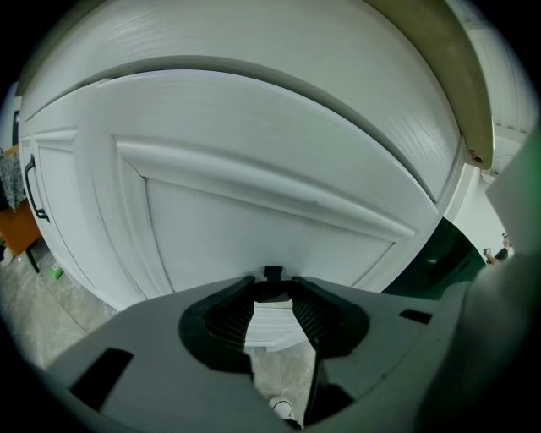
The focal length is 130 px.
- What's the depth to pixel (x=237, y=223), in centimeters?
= 7.8
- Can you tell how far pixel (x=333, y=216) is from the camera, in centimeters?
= 7.8
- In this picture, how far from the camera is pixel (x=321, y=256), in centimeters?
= 10.1
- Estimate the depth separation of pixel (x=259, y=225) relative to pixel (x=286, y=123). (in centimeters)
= 3.3
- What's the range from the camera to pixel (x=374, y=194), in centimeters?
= 7.5
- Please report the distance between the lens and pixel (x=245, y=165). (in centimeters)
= 5.5
